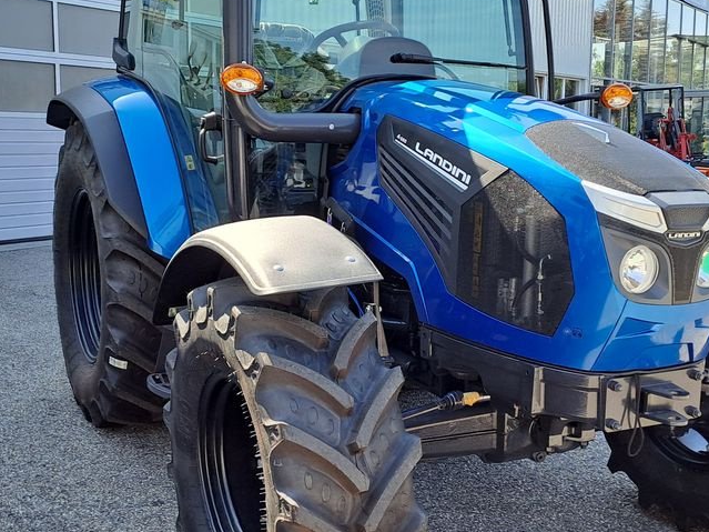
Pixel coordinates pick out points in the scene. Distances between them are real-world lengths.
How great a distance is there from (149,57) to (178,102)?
1.77 feet

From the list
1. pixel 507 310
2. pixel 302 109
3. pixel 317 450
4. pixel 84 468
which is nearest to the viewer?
pixel 317 450

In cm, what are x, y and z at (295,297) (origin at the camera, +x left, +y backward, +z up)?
(16, -237, -8)

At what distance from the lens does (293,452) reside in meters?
2.03

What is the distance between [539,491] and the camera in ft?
11.4

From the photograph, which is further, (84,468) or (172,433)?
(84,468)

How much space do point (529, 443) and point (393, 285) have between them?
646 mm

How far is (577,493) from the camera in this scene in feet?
11.3

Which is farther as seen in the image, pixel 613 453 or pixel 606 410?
pixel 613 453

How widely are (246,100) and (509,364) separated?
43.6 inches

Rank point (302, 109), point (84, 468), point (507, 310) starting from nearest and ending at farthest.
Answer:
point (507, 310) < point (302, 109) < point (84, 468)

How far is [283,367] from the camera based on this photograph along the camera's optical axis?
2093mm

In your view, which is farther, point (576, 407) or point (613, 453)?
point (613, 453)

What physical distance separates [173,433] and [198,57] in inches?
59.8

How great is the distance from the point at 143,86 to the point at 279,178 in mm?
1299

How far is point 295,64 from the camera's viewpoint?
9.78 feet

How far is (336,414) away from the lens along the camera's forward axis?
2.11m

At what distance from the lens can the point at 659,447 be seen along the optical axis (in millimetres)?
3197

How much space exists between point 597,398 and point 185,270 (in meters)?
1.34

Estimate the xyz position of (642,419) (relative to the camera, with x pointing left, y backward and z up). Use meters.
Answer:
(-0.78, -2.38, -0.42)

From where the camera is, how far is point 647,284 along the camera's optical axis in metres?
2.27

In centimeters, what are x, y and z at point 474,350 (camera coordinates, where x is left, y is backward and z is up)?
(-34, -247, -24)

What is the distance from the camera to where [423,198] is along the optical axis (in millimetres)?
2557
